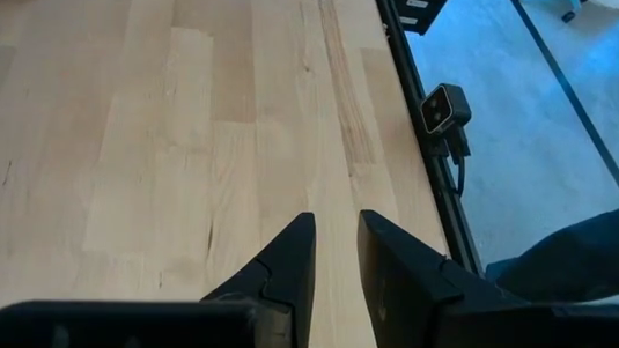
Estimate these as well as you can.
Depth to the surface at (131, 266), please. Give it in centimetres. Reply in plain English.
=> From the lens, the surface at (131, 266) is about 29.1 cm away.
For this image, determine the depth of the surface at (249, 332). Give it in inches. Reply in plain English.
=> Looking through the camera, the surface at (249, 332) is about 1.4 in away.
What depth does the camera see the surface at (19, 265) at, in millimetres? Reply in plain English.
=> The z-distance from the camera to the surface at (19, 265) is 269 mm.
